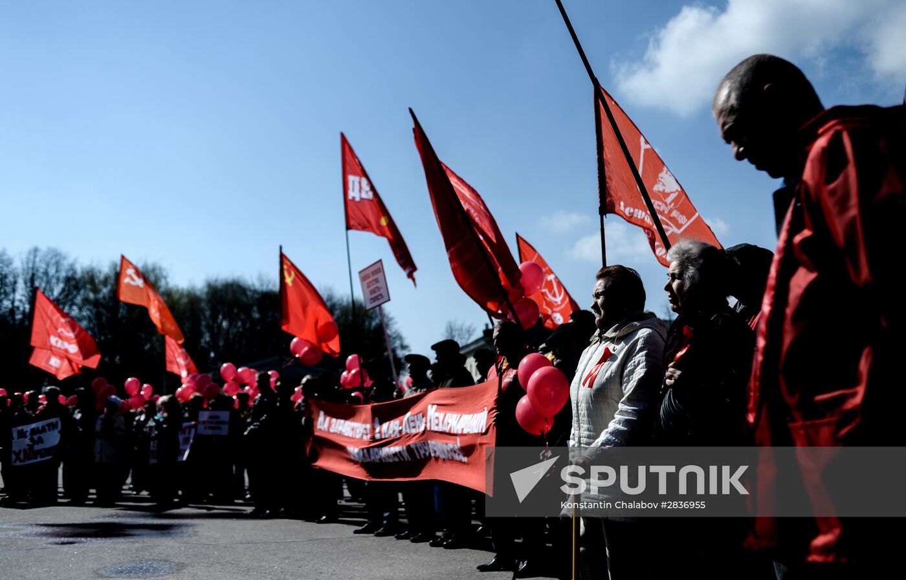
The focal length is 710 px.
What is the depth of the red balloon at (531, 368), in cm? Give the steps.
Edges: (519, 383), (547, 357)
Real size ≈ 26.6 cm
Size in pixels = √((547 − 519)² + (383 − 357)²) = 38 px
Distance from the camera = focal length × real size ÷ size in pixels = 710 × 26.6 ÷ 38 = 497.0 cm
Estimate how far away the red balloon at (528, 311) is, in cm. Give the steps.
Edges: (522, 297), (533, 325)
Real size ≈ 31.5 cm
Size in pixels = √((533 − 522)² + (325 − 297)²) = 30 px
Distance from the camera = focal length × real size ÷ size in pixels = 710 × 31.5 ÷ 30 = 745.5 cm
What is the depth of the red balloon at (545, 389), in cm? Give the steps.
Edges: (547, 366), (547, 418)
Real size ≈ 33.8 cm
Size in pixels = 418 − 366 = 52 px
Distance from the camera = focal length × real size ÷ size in pixels = 710 × 33.8 ÷ 52 = 461.5 cm
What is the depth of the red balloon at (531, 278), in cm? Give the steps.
Edges: (529, 261), (529, 296)
Real size ≈ 38.9 cm
Size in pixels = 296 − 261 = 35 px
Distance from the camera = focal length × real size ÷ size in pixels = 710 × 38.9 ÷ 35 = 789.1 cm
